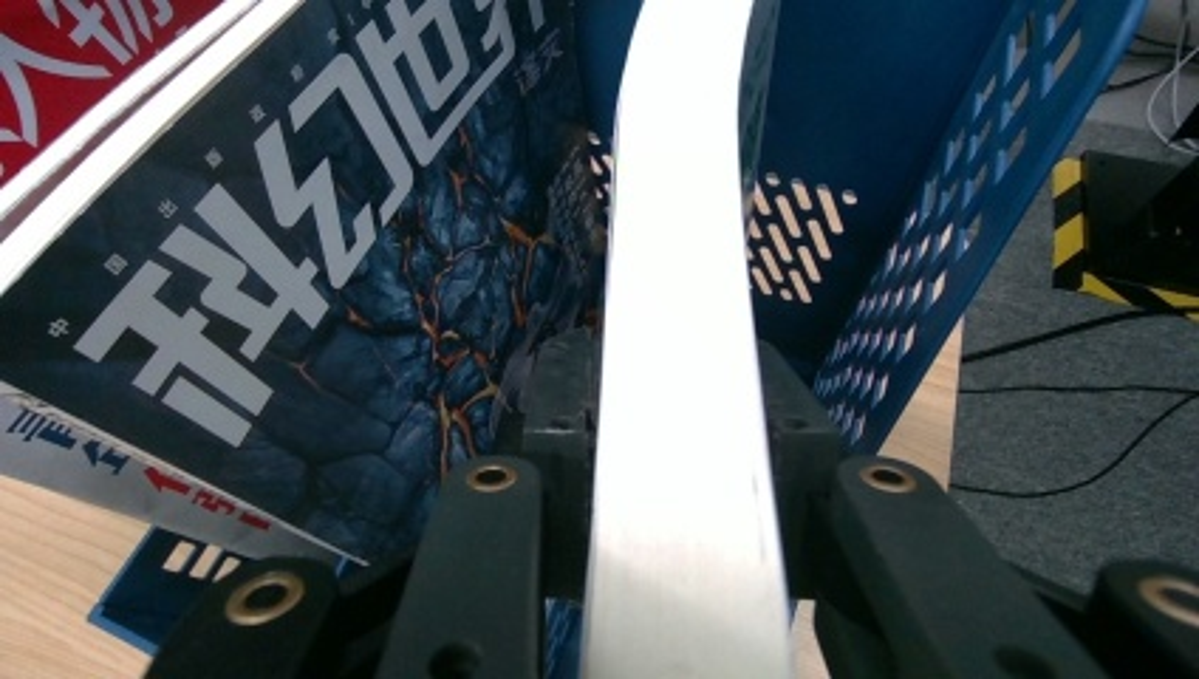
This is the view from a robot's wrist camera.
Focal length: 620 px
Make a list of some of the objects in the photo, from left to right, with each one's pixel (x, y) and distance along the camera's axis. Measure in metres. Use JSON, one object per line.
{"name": "blue plastic basket", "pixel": [168, 570], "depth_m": 0.262}
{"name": "blue plastic basket", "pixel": [906, 142], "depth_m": 0.222}
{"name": "black and yellow box", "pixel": [1126, 230], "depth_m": 1.086}

